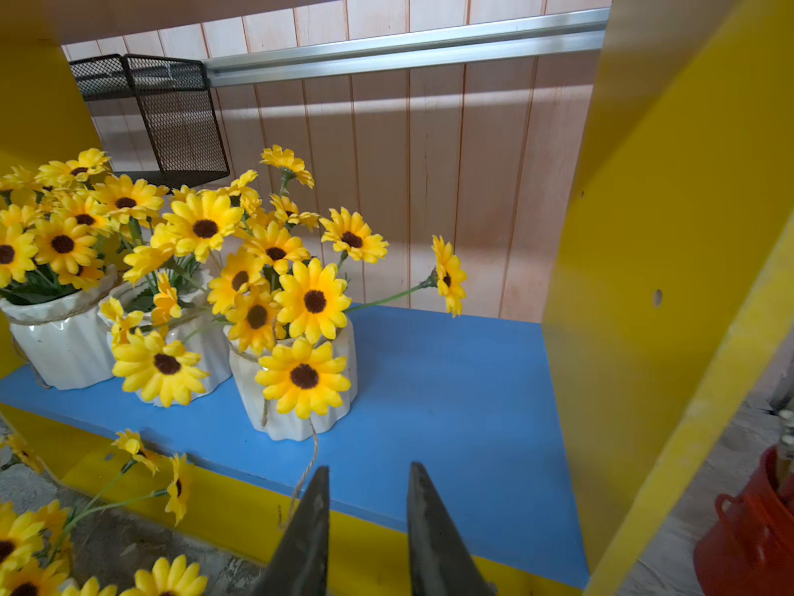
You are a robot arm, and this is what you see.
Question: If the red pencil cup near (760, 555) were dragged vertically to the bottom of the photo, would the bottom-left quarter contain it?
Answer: no

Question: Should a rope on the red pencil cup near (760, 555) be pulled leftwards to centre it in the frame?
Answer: yes

